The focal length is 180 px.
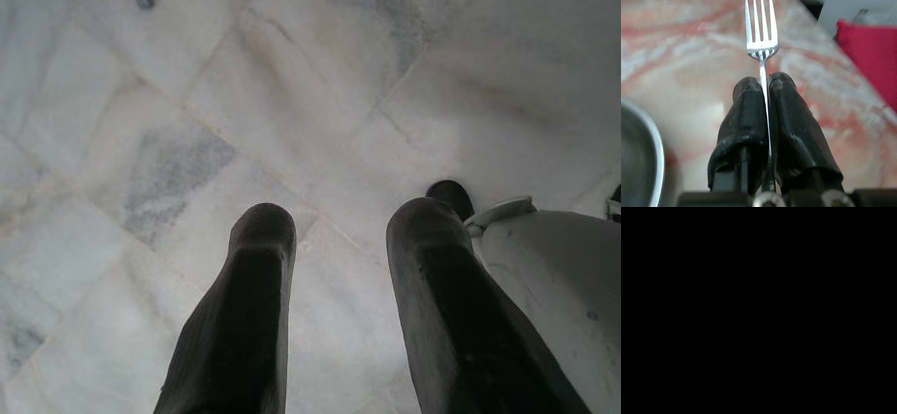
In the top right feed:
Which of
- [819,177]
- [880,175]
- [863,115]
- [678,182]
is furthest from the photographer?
[863,115]

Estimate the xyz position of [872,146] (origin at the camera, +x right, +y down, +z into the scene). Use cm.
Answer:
(13.2, 5.0, 20.0)

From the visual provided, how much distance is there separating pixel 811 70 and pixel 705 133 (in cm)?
19.4

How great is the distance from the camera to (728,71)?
0.251 m

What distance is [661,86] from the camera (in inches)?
8.56

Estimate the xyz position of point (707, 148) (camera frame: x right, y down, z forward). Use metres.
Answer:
(-0.050, 0.045, 0.170)

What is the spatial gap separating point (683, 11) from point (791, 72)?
0.264 m

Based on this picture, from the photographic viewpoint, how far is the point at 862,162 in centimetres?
18.4

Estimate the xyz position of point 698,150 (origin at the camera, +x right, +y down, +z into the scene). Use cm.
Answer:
(-5.7, 4.7, 16.7)

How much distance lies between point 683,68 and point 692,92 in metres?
0.052

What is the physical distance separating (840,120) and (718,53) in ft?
0.669

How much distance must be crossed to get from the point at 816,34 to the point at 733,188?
383mm

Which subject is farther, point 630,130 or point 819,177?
point 630,130

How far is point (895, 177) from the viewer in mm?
178

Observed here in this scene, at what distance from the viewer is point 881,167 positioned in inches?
7.21

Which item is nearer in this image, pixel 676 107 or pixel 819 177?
pixel 819 177

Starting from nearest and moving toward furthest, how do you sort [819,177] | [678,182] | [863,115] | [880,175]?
[819,177]
[678,182]
[880,175]
[863,115]

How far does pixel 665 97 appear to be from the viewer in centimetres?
20.5

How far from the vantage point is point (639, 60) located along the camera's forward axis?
0.796ft

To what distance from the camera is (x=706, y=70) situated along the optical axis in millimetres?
246

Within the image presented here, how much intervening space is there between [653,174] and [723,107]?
9.9 centimetres

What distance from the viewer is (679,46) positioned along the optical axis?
27.6 centimetres

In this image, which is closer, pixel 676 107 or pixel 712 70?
pixel 676 107
